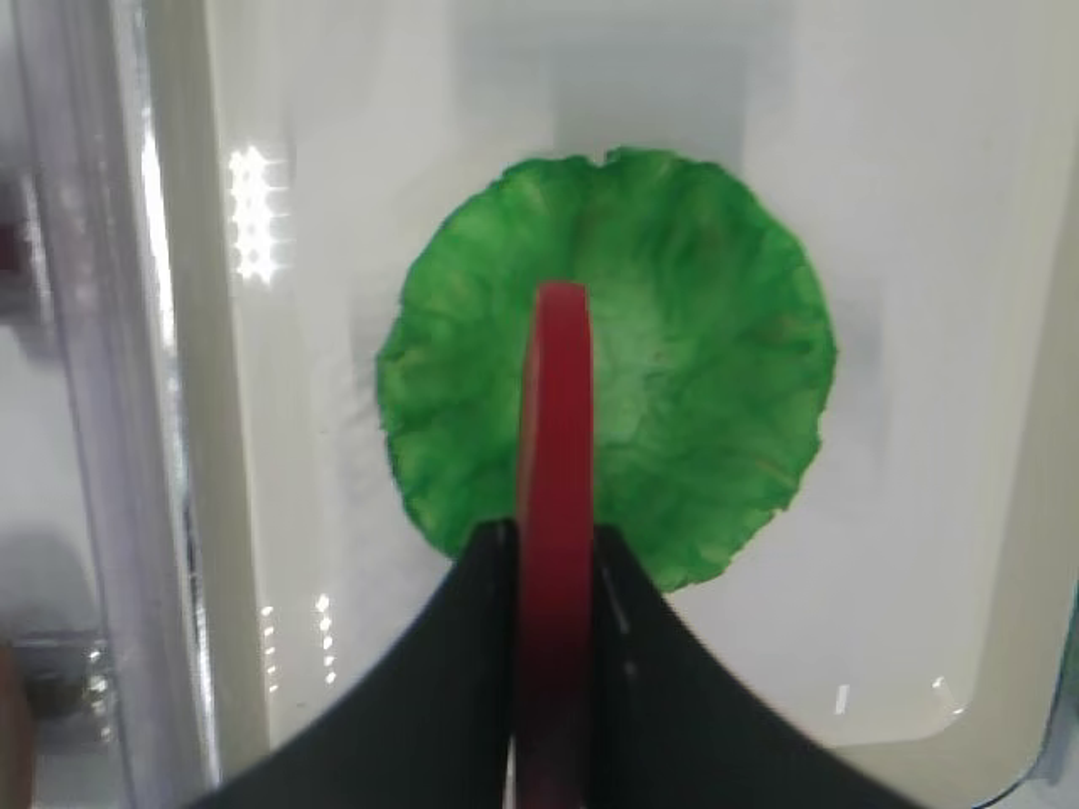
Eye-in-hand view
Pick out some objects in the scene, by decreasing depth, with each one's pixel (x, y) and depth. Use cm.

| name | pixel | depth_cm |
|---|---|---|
| white plastic tray | [909, 609] | 26.5 |
| clear plastic container | [96, 614] | 23.9 |
| green lettuce leaf | [715, 351] | 21.4 |

